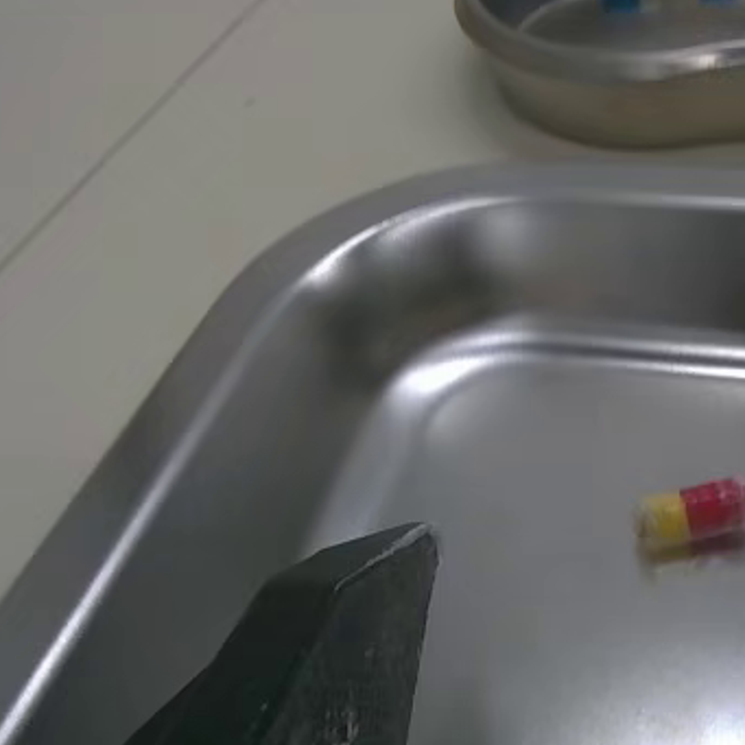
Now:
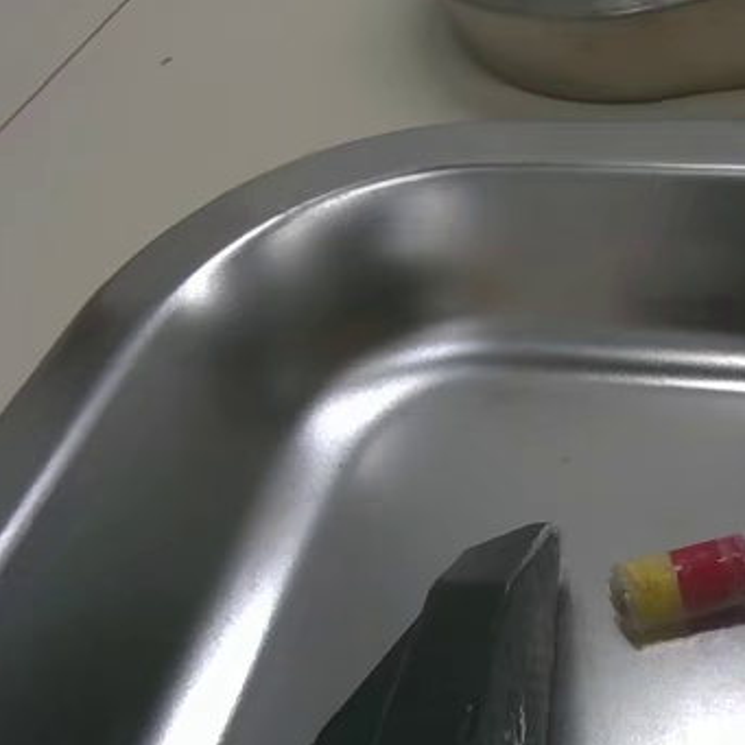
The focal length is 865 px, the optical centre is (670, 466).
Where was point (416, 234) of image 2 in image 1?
[493, 245]
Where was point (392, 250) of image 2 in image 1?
[474, 256]
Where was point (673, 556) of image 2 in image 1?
[683, 493]
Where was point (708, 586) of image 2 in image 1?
[709, 516]
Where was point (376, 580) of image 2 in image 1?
[450, 511]
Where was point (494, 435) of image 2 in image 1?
[541, 406]
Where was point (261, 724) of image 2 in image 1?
hidden
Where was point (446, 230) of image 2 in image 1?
[517, 243]
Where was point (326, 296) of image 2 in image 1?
[410, 292]
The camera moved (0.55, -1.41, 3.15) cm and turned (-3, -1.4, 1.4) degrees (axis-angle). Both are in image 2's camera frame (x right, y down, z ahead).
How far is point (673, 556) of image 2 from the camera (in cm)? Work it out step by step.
Match in image 1: (683, 493)
Lens distortion: small
With the camera's turn undone = (683, 493) rotated by (3, 1.4, -1.4) degrees = (704, 447)
Disparity in y = 447 - 556 = -109 px
Pixels from centre = 447 - 466 = -19 px
Depth = (focal length × move down - pixels from centre × move ahead) / disparity = (865 × (-1.41) - (-19) × 3.15) / (-109) = (-1219.65 - (-59.85)) / (-109) = -1159.8 / (-109) = 10.6 cm
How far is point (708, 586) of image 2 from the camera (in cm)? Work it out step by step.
Match in image 1: (709, 516)
Lens distortion: small
With the camera's turn undone = (709, 516) rotated by (3, 1.4, -1.4) degrees = (731, 469)
Disparity in y = 469 - 586 = -117 px
Pixels from centre = 469 - 466 = 3 px
Depth = (focal length × move down - pixels from centre × move ahead) / disparity = (865 × (-1.41) - 3 × 3.15) / (-117) = (-1219.65 - 9.45) / (-117) = -1229.1 / (-117) = 10.5 cm
